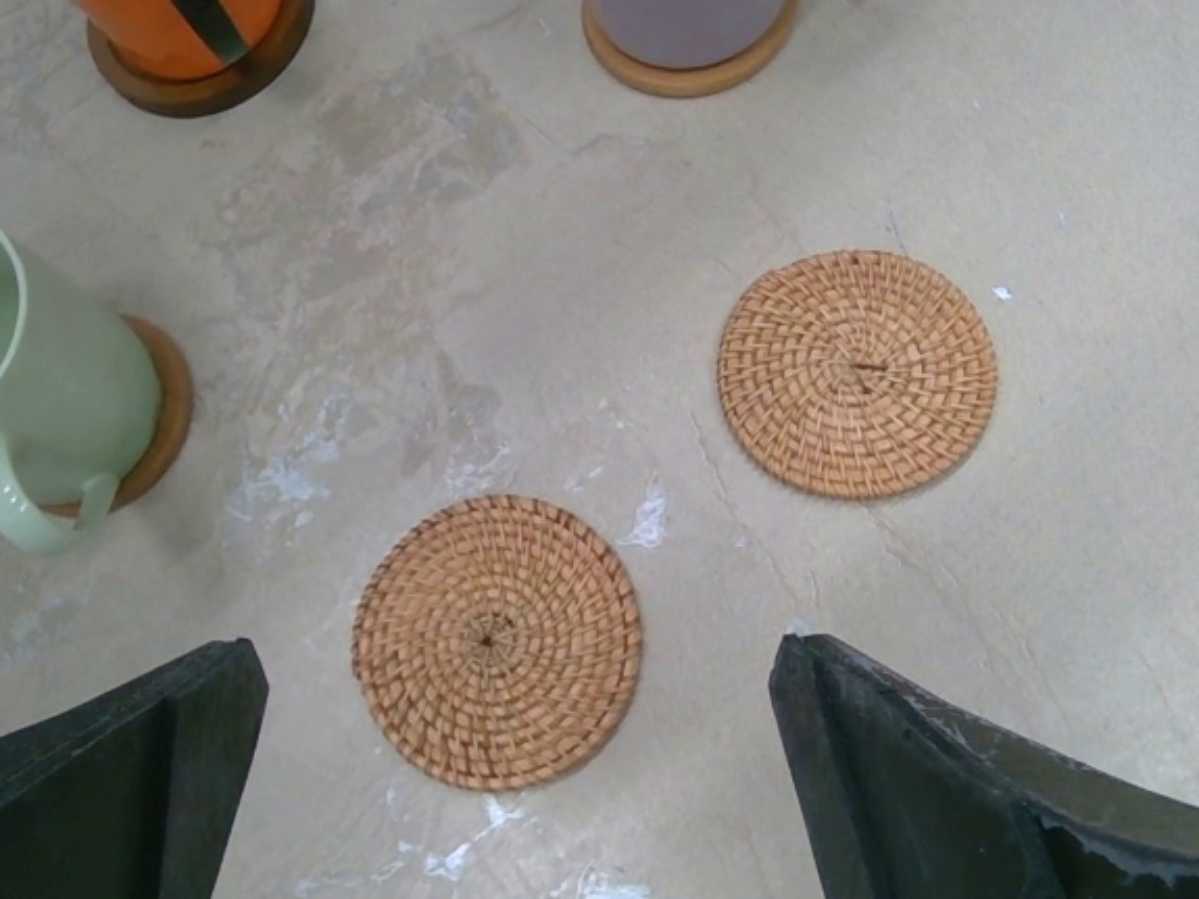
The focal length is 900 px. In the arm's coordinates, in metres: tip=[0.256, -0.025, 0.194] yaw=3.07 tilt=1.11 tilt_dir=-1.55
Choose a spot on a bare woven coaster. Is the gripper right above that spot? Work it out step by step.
Bare woven coaster: pixel (497, 630)
Going straight down, the gripper lands at: (639, 713)
Gap right in the picture ≈ -0.051 m
Gap up in the picture ≈ 0.030 m
Picture right, in the arm's axes = (cos(yaw), sin(yaw)) = (cos(3.07), sin(3.07)) = (-0.997, 0.072)
Picture up, in the arm's axes = (-sin(yaw), cos(yaw)) = (-0.072, -0.997)
Move = gap right * picture right + gap up * picture up = -0.051 * (-0.997, 0.072) + 0.030 * (-0.072, -0.997) = (0.049, -0.034) m
Goal = tip + move = (0.256, -0.025) + (0.049, -0.034) = (0.305, -0.059) m
Length of the move = sqrt(0.049^2 + (-0.034)^2) = 0.060 m
Lined up (within 0.02 m)? 0.060 >= 0.02, so no
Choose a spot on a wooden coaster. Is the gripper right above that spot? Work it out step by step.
Wooden coaster: pixel (182, 99)
Going straight down, the gripper lands at: (639, 713)
Gap right in the picture ≈ -0.198 m
Gap up in the picture ≈ 0.271 m
Picture right, in the arm's axes = (cos(yaw), sin(yaw)) = (cos(3.07), sin(3.07)) = (-0.997, 0.072)
Picture up, in the arm's axes = (-sin(yaw), cos(yaw)) = (-0.072, -0.997)
Move = gap right * picture right + gap up * picture up = -0.198 * (-0.997, 0.072) + 0.271 * (-0.072, -0.997) = (0.178, -0.284) m
Goal = tip + move = (0.256, -0.025) + (0.178, -0.284) = (0.434, -0.309) m
Length of the move = sqrt(0.178^2 + (-0.284)^2) = 0.335 m
Lined up (within 0.02 m)? 0.335 >= 0.02, so no
